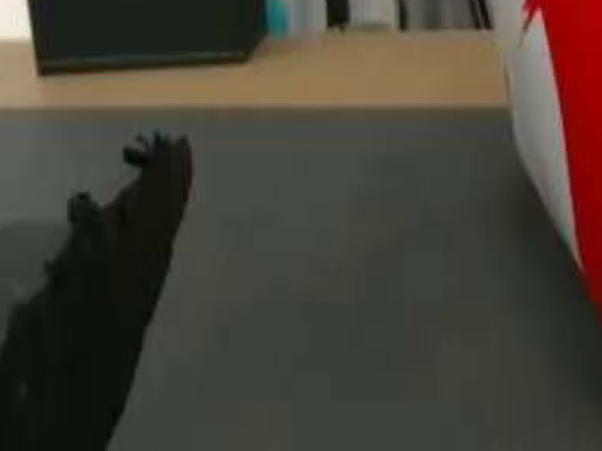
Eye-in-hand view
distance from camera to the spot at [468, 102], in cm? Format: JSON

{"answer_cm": 57.9}

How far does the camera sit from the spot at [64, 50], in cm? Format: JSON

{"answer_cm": 77.0}

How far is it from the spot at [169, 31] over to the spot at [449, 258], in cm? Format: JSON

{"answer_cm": 45.3}

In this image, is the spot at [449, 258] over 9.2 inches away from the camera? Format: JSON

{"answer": true}

